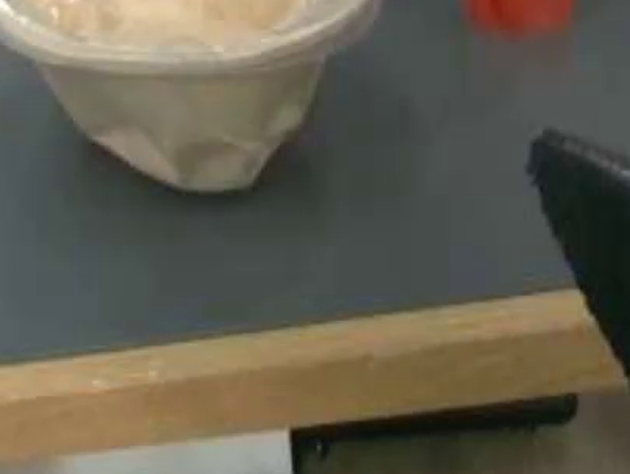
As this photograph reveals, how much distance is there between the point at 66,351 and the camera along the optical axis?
10.45 inches

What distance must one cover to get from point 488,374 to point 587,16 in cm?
24.4

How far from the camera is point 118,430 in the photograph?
0.865ft

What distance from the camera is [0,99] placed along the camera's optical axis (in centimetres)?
41.8

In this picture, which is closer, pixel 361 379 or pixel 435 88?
pixel 361 379

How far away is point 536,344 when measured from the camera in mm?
278

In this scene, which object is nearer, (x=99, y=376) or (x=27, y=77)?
(x=99, y=376)

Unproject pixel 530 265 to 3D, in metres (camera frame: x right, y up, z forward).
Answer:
(0.075, -0.007, 0.302)

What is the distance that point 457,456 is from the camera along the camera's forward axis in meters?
1.381

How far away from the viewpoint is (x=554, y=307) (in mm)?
285

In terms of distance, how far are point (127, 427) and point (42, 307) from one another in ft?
0.166

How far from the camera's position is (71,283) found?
0.958 ft

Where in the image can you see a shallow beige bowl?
(186, 30)

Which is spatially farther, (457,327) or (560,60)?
(560,60)

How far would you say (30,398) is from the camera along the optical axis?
0.254 meters

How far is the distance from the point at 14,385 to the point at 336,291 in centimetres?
11.8

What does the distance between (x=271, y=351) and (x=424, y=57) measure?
0.678 ft

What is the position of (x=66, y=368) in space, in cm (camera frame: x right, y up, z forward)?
(-8.7, -3.5, 26.2)
